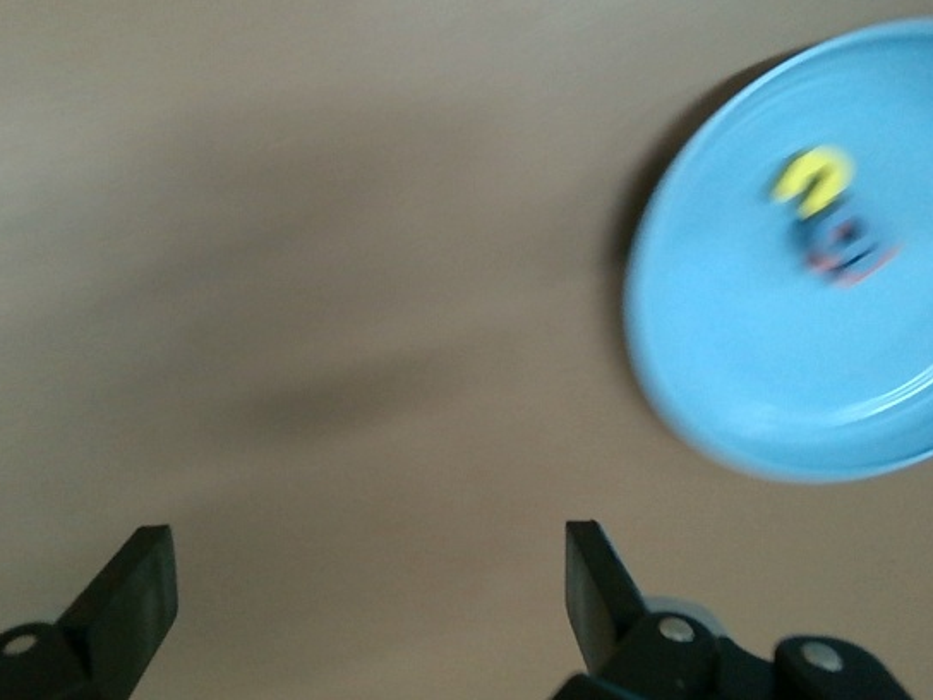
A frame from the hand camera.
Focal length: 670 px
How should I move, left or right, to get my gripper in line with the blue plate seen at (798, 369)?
right

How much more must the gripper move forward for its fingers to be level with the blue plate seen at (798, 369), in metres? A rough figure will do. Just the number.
0.15

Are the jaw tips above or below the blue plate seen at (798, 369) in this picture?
below

